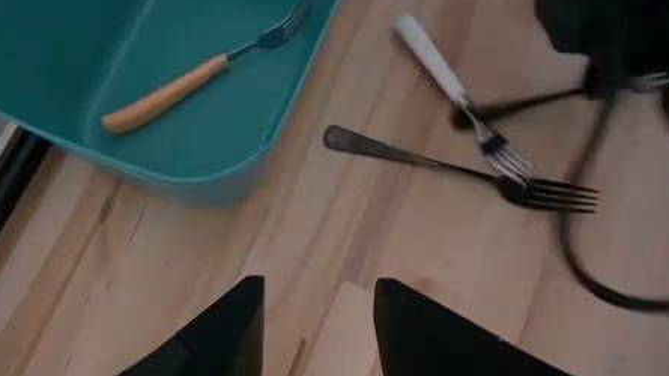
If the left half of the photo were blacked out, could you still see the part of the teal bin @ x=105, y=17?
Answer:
No
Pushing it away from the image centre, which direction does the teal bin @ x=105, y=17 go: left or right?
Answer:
Left
